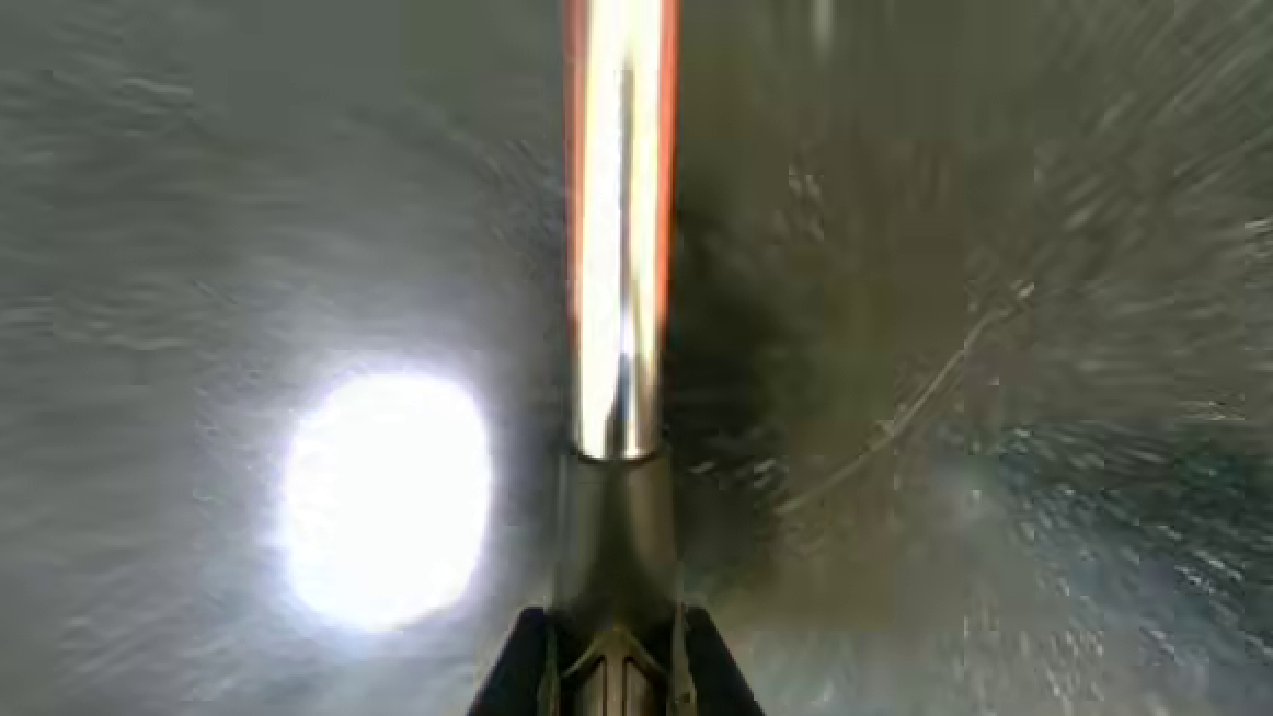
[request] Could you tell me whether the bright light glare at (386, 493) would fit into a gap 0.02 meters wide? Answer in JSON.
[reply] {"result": false}
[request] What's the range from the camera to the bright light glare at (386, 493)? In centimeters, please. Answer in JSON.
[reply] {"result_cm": 11.3}
